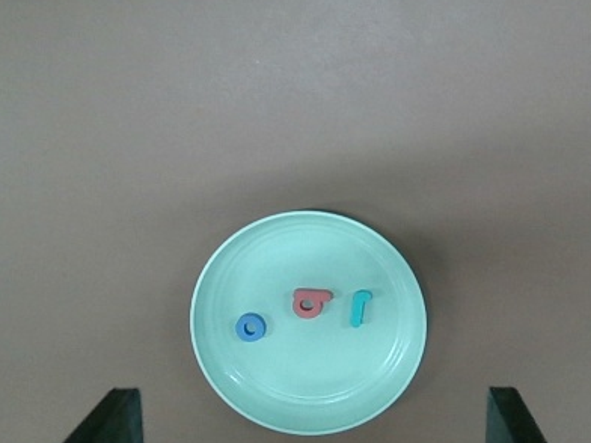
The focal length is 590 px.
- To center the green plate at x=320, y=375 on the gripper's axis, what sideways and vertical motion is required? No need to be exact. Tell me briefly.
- Move 2 centimetres left and 14 centimetres down.
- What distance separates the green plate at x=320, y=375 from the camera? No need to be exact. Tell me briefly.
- Close to 52 centimetres.
